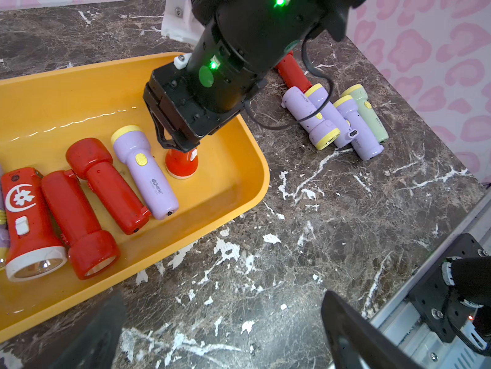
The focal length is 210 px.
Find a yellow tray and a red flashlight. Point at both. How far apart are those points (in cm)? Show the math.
Yellow tray: at (16, 121), depth ≈ 26.4 cm
Red flashlight: at (94, 251), depth ≈ 21.2 cm
Gap across the image ≈ 19.2 cm
Depth gap = 26.4 - 21.2 = 5.2 cm
Distance = √(gap across the image² + depth gap²) = √(19.2² + 5.2²) = 19.9 cm
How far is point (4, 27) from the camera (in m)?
0.351
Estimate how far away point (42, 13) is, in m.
0.380
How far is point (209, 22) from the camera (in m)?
0.148
